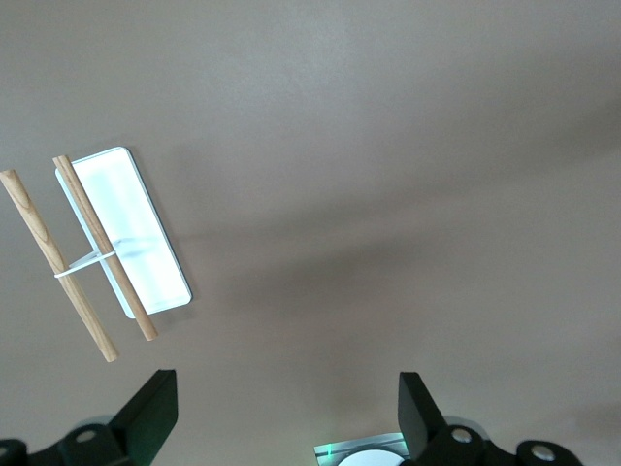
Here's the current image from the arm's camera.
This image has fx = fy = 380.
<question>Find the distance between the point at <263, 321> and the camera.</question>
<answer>Around 57.8 cm.</answer>
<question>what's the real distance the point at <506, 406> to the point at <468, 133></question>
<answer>Around 45.2 cm.</answer>
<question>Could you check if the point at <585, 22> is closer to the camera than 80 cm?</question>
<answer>Yes.</answer>
